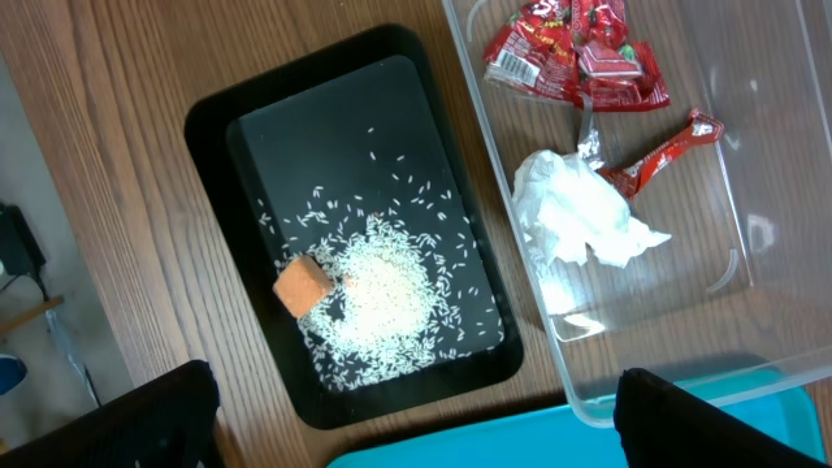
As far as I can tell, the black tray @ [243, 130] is 340 mm from the camera.
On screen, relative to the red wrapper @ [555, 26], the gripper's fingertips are lower.
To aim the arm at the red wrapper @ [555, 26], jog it 96 mm right and 74 mm up.
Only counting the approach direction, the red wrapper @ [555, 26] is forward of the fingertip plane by 257 mm.
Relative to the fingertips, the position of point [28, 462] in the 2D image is lower.
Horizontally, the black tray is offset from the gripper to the left.
